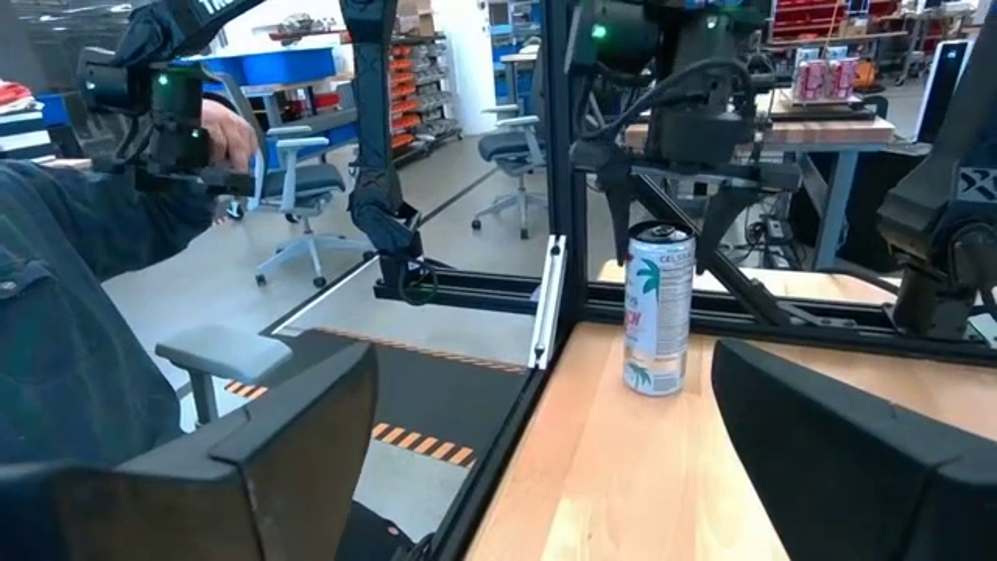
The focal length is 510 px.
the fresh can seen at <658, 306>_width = 6 cm
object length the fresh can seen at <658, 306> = 16 cm
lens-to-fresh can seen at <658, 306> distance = 43 cm
